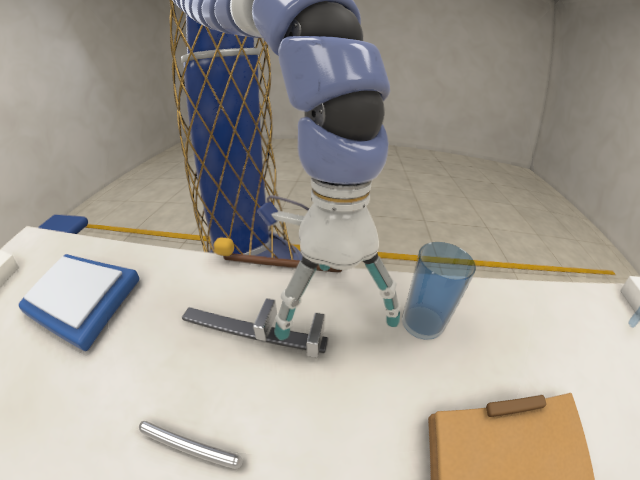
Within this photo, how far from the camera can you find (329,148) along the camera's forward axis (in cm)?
21.3

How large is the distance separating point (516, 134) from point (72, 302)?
5305 mm

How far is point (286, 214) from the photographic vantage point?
1.052 ft

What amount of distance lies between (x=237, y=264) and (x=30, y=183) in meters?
3.140

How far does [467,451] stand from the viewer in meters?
0.199

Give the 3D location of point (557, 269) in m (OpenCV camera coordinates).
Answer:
(1.879, 0.233, 1.624)

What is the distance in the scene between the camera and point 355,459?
0.739 ft

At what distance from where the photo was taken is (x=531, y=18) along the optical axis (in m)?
2.435

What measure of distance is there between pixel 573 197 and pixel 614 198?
821 mm

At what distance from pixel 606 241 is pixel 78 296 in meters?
4.106

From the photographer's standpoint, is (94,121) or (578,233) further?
(94,121)

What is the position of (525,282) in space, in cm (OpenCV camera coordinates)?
(41.1, 8.5, 44.5)

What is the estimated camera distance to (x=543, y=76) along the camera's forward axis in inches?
115.47

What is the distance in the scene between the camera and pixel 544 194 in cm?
293.2

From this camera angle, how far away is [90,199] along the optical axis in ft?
8.443

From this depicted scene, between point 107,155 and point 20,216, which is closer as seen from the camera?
point 20,216

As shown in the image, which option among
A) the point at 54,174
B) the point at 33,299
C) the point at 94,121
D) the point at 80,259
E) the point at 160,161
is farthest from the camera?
the point at 160,161

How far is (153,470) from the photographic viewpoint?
0.618 ft

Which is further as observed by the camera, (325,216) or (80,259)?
(80,259)

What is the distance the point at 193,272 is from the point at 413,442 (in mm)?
435

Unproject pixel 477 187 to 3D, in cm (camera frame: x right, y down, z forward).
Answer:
(186.3, -62.1, 288.4)

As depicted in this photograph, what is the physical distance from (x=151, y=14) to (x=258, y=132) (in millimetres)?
4137

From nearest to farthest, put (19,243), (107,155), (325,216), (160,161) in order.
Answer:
(325,216)
(19,243)
(107,155)
(160,161)
